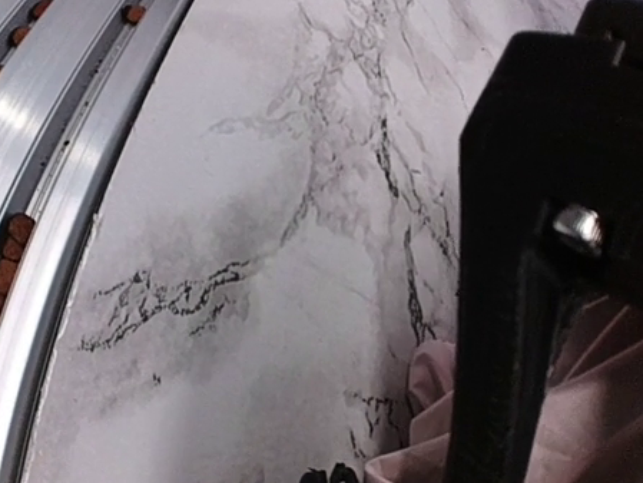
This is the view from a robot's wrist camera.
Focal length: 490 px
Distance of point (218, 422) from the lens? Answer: About 9.6 cm.
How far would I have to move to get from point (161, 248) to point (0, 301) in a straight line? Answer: Straight line: 3.9 cm.
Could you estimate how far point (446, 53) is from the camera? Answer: Around 19.5 cm.
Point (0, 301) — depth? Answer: It's roughly 9.3 cm from the lens.
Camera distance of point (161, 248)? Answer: That's 10.7 cm.
